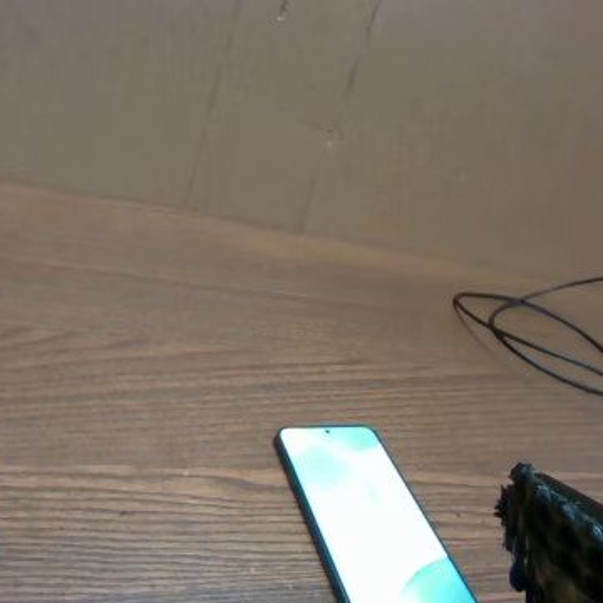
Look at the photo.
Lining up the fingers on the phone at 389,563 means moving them 0.073 m to the right and 0.181 m down.
